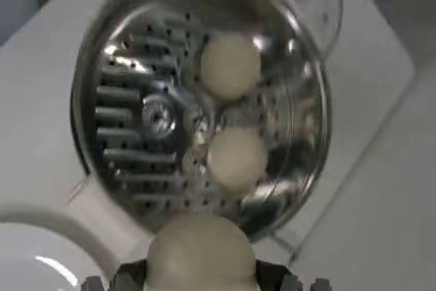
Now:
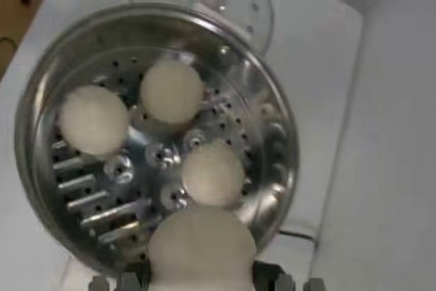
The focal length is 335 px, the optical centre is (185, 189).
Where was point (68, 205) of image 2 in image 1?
[98, 131]
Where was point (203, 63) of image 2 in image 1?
[268, 53]
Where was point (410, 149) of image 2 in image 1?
[409, 205]
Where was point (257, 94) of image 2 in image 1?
[305, 101]
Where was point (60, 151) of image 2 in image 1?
[109, 77]
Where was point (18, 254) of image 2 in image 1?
[25, 158]
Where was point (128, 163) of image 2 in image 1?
[165, 114]
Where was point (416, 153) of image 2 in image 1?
[412, 210]
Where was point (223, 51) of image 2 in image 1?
[290, 46]
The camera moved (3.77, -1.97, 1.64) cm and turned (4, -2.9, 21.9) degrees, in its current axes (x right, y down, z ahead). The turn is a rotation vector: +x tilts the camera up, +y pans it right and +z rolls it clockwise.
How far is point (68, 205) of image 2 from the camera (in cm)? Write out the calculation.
Same point in image 1: (98, 131)
Lens distortion: small
Without the rotation = (98, 131) rotated by (-4, 2.9, -21.9) degrees = (105, 188)
Parallax in x = 105 − 68 = 37 px
Pixels from centre = 105 − 185 = -80 px
Depth = (focal length × move right − pixels from centre × move ahead) ÷ parallax = (335 × 3.77 − (-80) × 1.64) ÷ 37 = (1262.95 − (-131.2)) ÷ 37 = 1394.15 ÷ 37 = 37.7 cm
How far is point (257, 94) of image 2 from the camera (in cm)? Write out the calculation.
Same point in image 1: (305, 101)
Lens distortion: small
Without the rotation = (305, 101) rotated by (-4, 2.9, -21.9) degrees = (284, 83)
Parallax in x = 284 − 257 = 27 px
Pixels from centre = 284 − 185 = 99 px
Depth = (focal length × move right − pixels from centre × move ahead) ÷ parallax = (335 × 3.77 − 99 × 1.64) ÷ 27 = (1262.95 − 162.36) ÷ 27 = 1100.59 ÷ 27 = 40.8 cm
